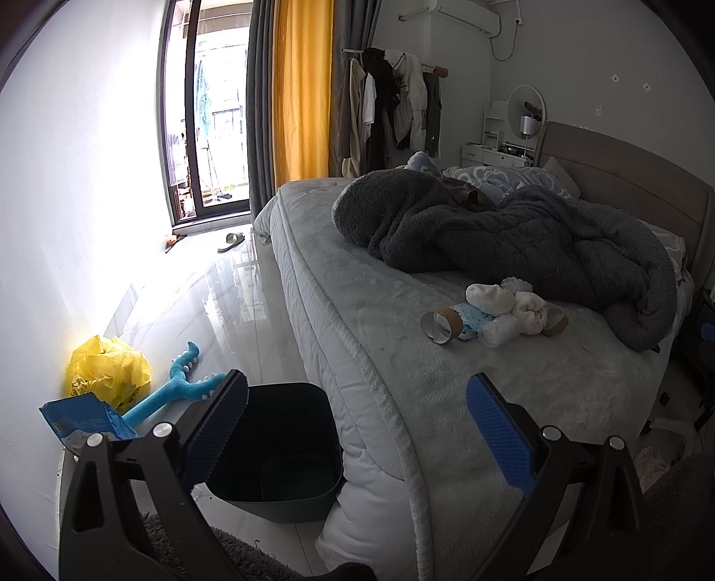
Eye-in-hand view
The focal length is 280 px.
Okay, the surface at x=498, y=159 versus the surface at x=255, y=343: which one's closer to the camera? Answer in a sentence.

In this photo, of the surface at x=498, y=159 and the surface at x=255, y=343, the one closer to the camera is the surface at x=255, y=343.

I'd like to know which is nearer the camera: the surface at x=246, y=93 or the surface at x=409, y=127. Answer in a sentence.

Out of the surface at x=246, y=93 and the surface at x=409, y=127, closest to the camera is the surface at x=246, y=93.

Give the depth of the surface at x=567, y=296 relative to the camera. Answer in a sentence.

Along the camera's viewing axis, the surface at x=567, y=296 is 42 cm out.

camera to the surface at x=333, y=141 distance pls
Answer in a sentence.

The surface at x=333, y=141 lies at roughly 175 cm from the camera.

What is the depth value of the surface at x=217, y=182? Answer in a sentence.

The estimated depth of the surface at x=217, y=182 from the camera is 199 cm.

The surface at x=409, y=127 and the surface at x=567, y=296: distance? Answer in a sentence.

Taking depth into account, the surface at x=409, y=127 and the surface at x=567, y=296 are 192 cm apart.

